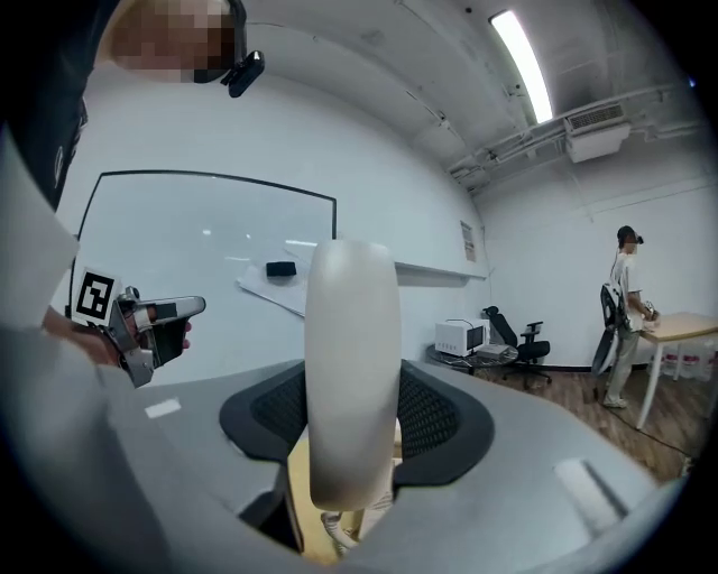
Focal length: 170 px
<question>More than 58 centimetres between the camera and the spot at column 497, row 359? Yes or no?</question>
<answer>Yes.</answer>
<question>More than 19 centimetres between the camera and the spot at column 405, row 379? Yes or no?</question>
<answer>No.</answer>
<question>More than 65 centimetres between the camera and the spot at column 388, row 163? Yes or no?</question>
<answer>Yes.</answer>
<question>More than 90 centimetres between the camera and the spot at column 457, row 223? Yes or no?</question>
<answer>Yes.</answer>
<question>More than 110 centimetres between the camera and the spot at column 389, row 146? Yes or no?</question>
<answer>Yes.</answer>
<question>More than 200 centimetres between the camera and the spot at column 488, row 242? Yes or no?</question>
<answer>Yes.</answer>
